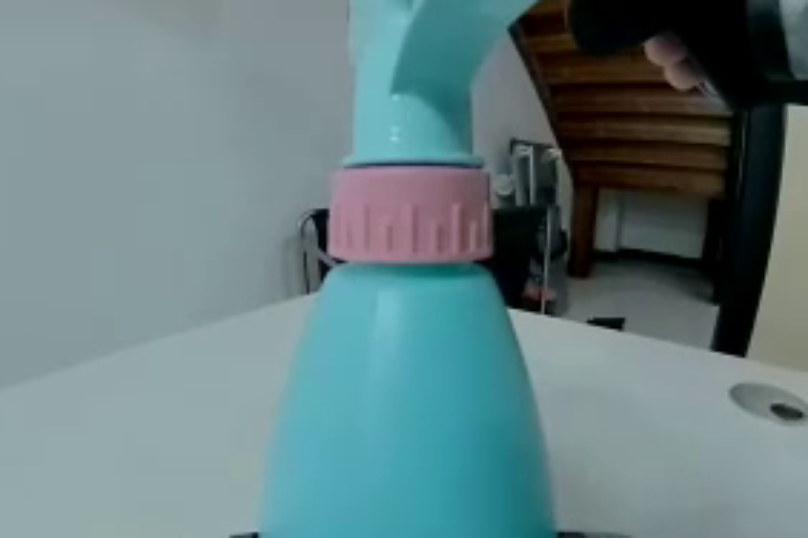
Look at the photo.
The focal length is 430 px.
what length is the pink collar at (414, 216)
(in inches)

I'd say 1.0 inches.

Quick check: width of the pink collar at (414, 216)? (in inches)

About 0.6 inches.

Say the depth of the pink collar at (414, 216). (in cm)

Close to 6.4 centimeters.

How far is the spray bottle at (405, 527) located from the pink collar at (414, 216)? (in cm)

Somewhere around 4.8 centimeters.

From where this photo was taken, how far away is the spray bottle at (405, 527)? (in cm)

It's 6.3 centimeters away.

